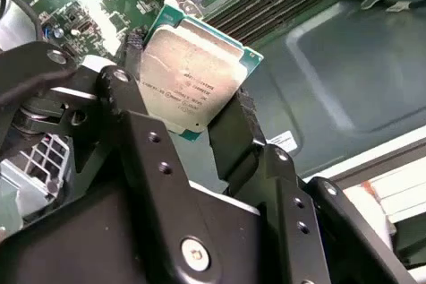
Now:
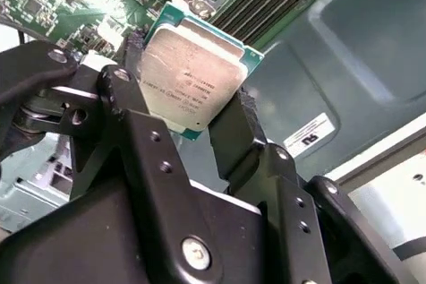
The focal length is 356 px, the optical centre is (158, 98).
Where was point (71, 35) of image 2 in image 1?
[56, 10]
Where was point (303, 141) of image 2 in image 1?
hidden
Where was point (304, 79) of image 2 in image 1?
[275, 96]
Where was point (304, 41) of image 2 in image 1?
[279, 62]
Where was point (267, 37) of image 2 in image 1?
hidden
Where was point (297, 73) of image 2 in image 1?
[269, 90]
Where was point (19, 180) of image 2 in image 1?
out of view
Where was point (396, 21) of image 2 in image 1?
[365, 59]
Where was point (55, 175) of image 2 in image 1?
hidden
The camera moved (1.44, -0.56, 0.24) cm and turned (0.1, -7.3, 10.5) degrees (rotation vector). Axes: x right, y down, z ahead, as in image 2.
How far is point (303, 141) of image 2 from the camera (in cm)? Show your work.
In image 1: hidden, so can't triangulate
Depth ≈ 20.8 cm
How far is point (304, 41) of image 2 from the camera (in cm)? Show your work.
In image 1: (279, 62)
Lens distortion: small
Without the rotation = (279, 62) rotated by (-0.1, 7.3, -10.5) degrees = (323, 34)
Shift in x = 323 − 304 = 19 px
Pixels from centre = 323 − 158 = 165 px
Depth = (focal length × move right − pixels from centre × move ahead) / shift = (356 × 1.44 − 165 × 0.24) / 19 = (512.64 − 39.6) / 19 = 473.04 / 19 = 24.9 cm
